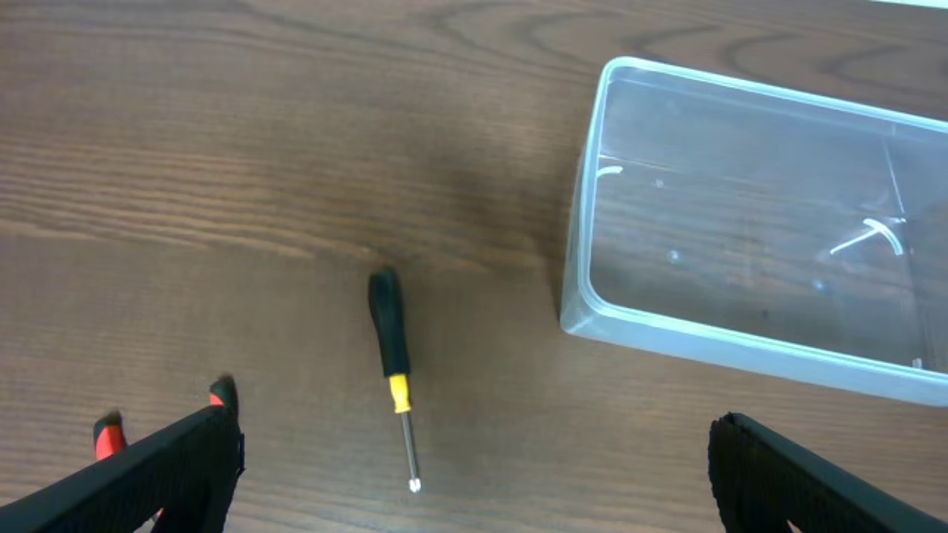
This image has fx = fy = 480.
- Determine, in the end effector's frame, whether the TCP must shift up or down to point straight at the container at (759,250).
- Down.
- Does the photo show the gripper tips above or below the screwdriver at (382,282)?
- Below.
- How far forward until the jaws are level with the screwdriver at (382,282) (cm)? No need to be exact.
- 23 cm.
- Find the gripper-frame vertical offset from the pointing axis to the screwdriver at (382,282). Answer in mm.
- 89 mm down.
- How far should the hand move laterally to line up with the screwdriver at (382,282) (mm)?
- 67 mm left.
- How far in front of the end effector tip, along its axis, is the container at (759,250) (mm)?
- 284 mm.
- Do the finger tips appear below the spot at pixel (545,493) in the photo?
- No.
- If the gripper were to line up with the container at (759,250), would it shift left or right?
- Right.
